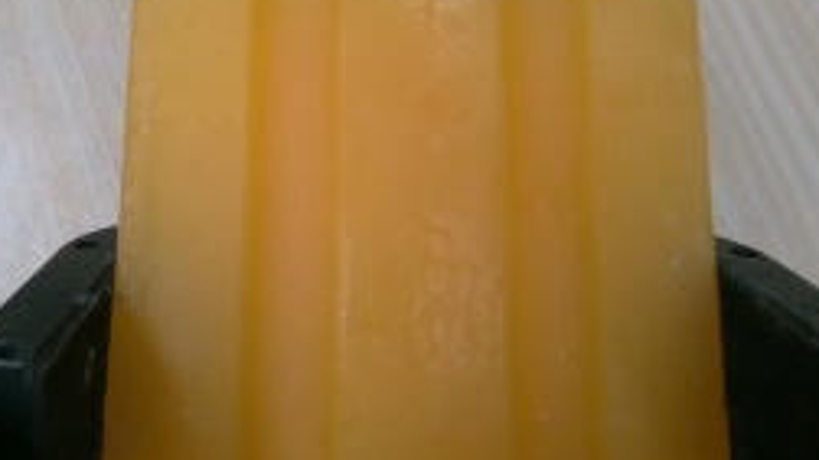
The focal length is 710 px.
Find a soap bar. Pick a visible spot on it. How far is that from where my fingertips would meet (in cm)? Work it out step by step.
Where the fingertips would meet: at (387, 253), depth ≈ 11.2 cm
Soap bar: at (422, 262), depth ≈ 7.6 cm
Forward = object depth − fingertip depth = 7.6 − 11.2 = -3.6 cm
Right of the fingertips ≈ 0.1 cm
Down from the fingertips ≈ -0.1 cm
Straight-line distance = √(forward² + right² + down²) = √((-3.6)² + 0.1² + (-0.1)²) = 3.6 cm
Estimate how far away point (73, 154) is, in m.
0.165
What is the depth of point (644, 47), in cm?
8.1
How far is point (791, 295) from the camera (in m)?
0.073
